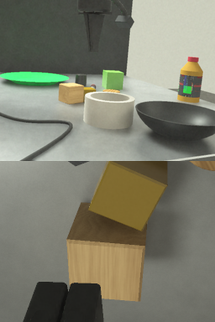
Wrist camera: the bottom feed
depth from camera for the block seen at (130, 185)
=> The depth is 18.4 centimeters.
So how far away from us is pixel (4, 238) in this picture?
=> Approximately 25.9 centimeters.
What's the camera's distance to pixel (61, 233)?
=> Roughly 25.0 centimeters from the viewpoint.
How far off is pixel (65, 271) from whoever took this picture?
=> 27.0 centimeters.
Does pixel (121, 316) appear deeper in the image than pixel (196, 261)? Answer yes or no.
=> yes
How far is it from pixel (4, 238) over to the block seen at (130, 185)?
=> ~11.4 centimeters
